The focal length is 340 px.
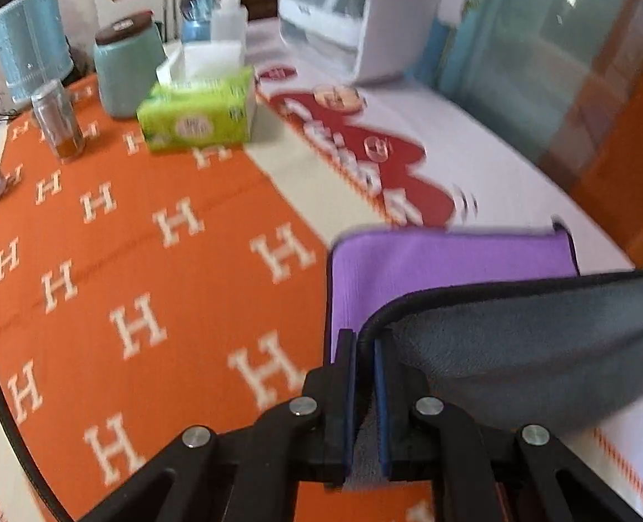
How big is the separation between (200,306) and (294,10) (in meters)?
0.48

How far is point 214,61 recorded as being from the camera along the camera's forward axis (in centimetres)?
32.5

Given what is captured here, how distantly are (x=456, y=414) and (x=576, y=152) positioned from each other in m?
0.49

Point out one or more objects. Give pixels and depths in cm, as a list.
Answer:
- orange cloth (136, 277): 28.2 cm
- towel (448, 260): 30.2 cm

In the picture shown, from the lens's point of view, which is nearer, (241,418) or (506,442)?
(506,442)

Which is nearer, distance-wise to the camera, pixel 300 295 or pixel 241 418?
pixel 241 418

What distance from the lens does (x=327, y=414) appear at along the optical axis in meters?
0.08

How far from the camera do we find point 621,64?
24.9 centimetres

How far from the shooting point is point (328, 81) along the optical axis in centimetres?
48.5

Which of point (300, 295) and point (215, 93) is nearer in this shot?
point (300, 295)

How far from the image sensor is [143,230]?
1.020 feet

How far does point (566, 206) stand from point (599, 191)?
0.07 m

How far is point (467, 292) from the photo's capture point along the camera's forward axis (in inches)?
4.49

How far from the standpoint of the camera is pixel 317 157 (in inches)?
14.85

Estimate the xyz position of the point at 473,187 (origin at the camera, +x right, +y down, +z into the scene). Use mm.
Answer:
(179, -88, 371)

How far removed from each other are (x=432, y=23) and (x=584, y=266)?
0.43m

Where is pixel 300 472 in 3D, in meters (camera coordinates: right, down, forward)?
(-0.006, 0.047, 0.066)

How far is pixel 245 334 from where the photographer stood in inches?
10.30
